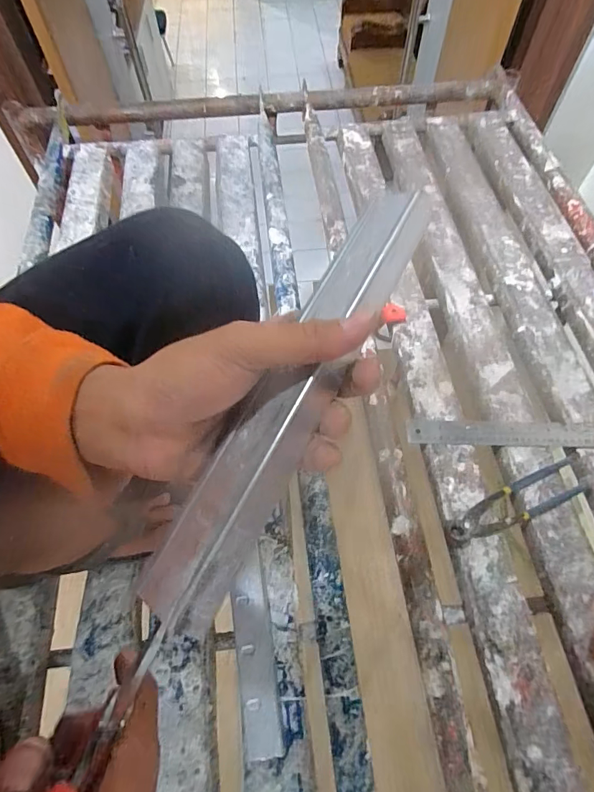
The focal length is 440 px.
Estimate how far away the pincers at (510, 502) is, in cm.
56.7
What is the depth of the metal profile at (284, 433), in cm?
21.1
